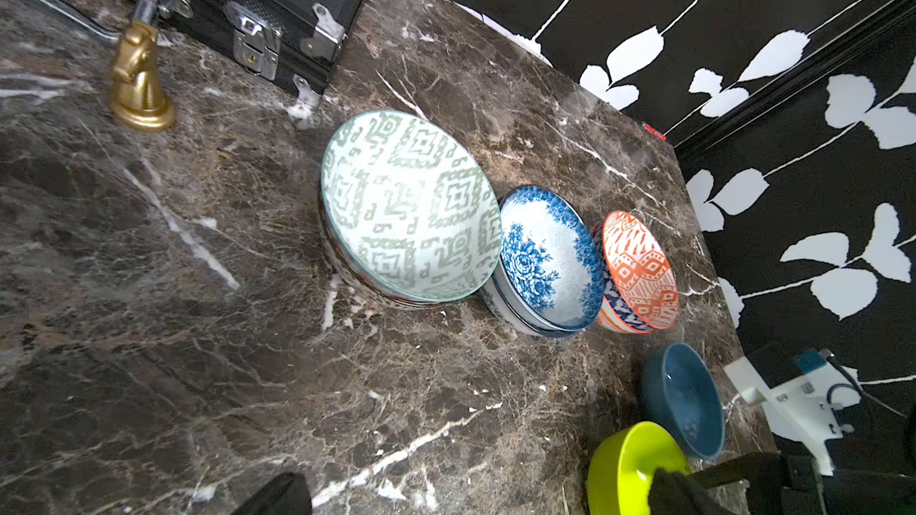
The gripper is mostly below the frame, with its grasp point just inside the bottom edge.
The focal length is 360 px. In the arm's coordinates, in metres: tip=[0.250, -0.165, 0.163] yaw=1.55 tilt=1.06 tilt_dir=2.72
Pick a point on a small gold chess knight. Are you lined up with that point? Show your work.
Small gold chess knight: pixel (140, 84)
Spot straight below the gripper: (329, 483)
Error right in the image: about -0.139 m
Error up in the image: about 0.177 m
Image right, in the arm's axes = (cos(yaw), sin(yaw)) = (cos(1.55), sin(1.55)) = (0.021, 1.000)
Image up, in the arm's axes = (-sin(yaw), cos(yaw)) = (-1.000, 0.021)
Move = error right * image right + error up * image up = -0.139 * (0.021, 1.000) + 0.177 * (-1.000, 0.021) = (-0.180, -0.135) m
Target = tip + move = (0.250, -0.165) + (-0.180, -0.135) = (0.070, -0.300) m
Length of the move = sqrt((-0.180)^2 + (-0.135)^2) = 0.225 m
Lined up (within 0.02 m)? 0.225 >= 0.02, so no
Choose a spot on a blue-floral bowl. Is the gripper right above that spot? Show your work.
Blue-floral bowl: pixel (547, 260)
Spot straight below the gripper: (329, 483)
Error right in the image: about 0.154 m
Error up in the image: about 0.172 m
Image right, in the arm's axes = (cos(yaw), sin(yaw)) = (cos(1.55), sin(1.55)) = (0.021, 1.000)
Image up, in the arm's axes = (-sin(yaw), cos(yaw)) = (-1.000, 0.021)
Move = error right * image right + error up * image up = 0.154 * (0.021, 1.000) + 0.172 * (-1.000, 0.021) = (-0.169, 0.158) m
Target = tip + move = (0.250, -0.165) + (-0.169, 0.158) = (0.081, -0.007) m
Length of the move = sqrt((-0.169)^2 + 0.158^2) = 0.231 m
Lined up (within 0.02 m)? 0.231 >= 0.02, so no
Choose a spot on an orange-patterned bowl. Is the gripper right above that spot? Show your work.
Orange-patterned bowl: pixel (639, 271)
Spot straight below the gripper: (329, 483)
Error right in the image: about 0.262 m
Error up in the image: about 0.183 m
Image right, in the arm's axes = (cos(yaw), sin(yaw)) = (cos(1.55), sin(1.55)) = (0.021, 1.000)
Image up, in the arm's axes = (-sin(yaw), cos(yaw)) = (-1.000, 0.021)
Move = error right * image right + error up * image up = 0.262 * (0.021, 1.000) + 0.183 * (-1.000, 0.021) = (-0.177, 0.266) m
Target = tip + move = (0.250, -0.165) + (-0.177, 0.266) = (0.073, 0.101) m
Length of the move = sqrt((-0.177)^2 + 0.266^2) = 0.320 m
Lined up (within 0.02 m)? 0.320 >= 0.02, so no
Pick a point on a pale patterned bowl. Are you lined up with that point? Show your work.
Pale patterned bowl: pixel (409, 205)
Spot straight below the gripper: (329, 483)
Error right in the image: about 0.015 m
Error up in the image: about 0.169 m
Image right, in the arm's axes = (cos(yaw), sin(yaw)) = (cos(1.55), sin(1.55)) = (0.021, 1.000)
Image up, in the arm's axes = (-sin(yaw), cos(yaw)) = (-1.000, 0.021)
Move = error right * image right + error up * image up = 0.015 * (0.021, 1.000) + 0.169 * (-1.000, 0.021) = (-0.169, 0.019) m
Target = tip + move = (0.250, -0.165) + (-0.169, 0.019) = (0.081, -0.146) m
Length of the move = sqrt((-0.169)^2 + 0.019^2) = 0.170 m
Lined up (within 0.02 m)? 0.170 >= 0.02, so no
